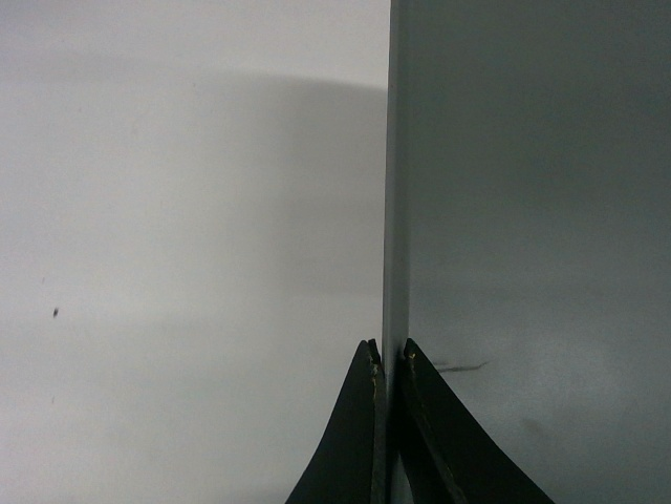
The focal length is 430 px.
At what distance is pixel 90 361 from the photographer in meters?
0.206

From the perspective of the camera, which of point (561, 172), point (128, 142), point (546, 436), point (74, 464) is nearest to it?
point (546, 436)

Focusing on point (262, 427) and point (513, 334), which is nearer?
point (513, 334)

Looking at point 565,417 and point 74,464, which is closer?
point 565,417

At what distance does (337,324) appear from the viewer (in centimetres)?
22.1

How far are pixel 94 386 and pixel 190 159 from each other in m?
0.131

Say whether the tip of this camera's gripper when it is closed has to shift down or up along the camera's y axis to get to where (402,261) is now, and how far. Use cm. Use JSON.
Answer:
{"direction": "up", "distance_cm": 2.2}

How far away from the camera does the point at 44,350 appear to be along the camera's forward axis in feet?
0.675

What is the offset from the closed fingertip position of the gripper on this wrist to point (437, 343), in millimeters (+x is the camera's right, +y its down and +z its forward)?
(15, -1, 7)

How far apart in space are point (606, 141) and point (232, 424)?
0.194m

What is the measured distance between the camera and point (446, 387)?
8.1cm

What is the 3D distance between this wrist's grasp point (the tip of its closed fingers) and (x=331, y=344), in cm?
12.0

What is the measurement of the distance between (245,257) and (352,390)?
16.1cm

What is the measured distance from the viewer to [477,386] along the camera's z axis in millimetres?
105

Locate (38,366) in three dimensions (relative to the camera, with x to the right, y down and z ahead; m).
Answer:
(-0.147, 0.051, 0.204)

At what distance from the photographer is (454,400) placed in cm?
7.8

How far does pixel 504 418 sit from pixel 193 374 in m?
0.155

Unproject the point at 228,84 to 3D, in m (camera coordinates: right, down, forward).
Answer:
(-0.073, -0.111, 0.267)

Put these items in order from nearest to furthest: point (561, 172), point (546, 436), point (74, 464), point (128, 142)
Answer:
point (546, 436)
point (561, 172)
point (74, 464)
point (128, 142)

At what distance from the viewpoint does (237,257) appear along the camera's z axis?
0.229 m

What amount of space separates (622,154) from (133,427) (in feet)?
0.754

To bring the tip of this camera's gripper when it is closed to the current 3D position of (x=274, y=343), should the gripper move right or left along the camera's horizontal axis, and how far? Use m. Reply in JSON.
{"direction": "left", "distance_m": 0.044}

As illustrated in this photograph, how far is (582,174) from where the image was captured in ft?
0.407

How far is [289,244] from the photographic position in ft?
0.774

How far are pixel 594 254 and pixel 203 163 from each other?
0.206 meters

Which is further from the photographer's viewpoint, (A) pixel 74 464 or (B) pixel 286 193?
(B) pixel 286 193

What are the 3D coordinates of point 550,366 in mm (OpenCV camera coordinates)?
(52, 27, 106)
